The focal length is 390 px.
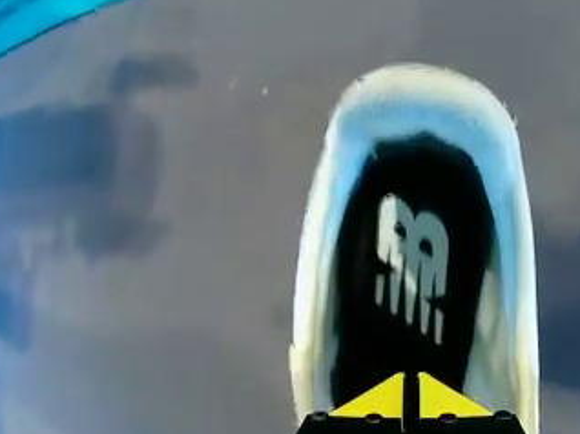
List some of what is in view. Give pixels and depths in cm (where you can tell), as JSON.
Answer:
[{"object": "black insole", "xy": [403, 261], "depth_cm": 13.6}, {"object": "shoe", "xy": [416, 88]}]

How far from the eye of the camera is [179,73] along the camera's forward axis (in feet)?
0.751

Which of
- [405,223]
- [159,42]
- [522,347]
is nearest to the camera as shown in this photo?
[522,347]

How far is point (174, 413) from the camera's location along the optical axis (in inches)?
9.11

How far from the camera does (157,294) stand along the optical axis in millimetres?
231

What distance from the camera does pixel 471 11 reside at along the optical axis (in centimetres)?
17.7

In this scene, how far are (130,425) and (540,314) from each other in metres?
0.292

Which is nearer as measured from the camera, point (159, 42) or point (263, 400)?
point (263, 400)

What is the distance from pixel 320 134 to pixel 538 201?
0.121 metres

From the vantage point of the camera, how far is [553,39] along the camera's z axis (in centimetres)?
16.3

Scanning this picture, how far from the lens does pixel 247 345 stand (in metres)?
0.213

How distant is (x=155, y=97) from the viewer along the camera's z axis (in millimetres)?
234

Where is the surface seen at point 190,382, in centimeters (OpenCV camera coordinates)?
(-7.0, 10.1, 22.6)

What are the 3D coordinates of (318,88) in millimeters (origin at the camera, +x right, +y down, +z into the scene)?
(13, -69, 201)

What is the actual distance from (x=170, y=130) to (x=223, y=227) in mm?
71

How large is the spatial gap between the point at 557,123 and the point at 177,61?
231 millimetres

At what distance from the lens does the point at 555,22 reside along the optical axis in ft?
0.531

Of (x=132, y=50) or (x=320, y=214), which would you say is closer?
(x=320, y=214)
